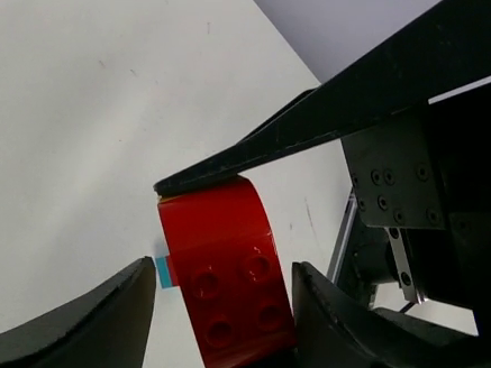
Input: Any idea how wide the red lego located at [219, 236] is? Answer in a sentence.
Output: The true width of the red lego located at [219, 236] is 3.0 cm.
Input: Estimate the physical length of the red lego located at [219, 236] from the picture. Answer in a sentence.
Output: The longest visible dimension of the red lego located at [219, 236] is 5.8 cm.
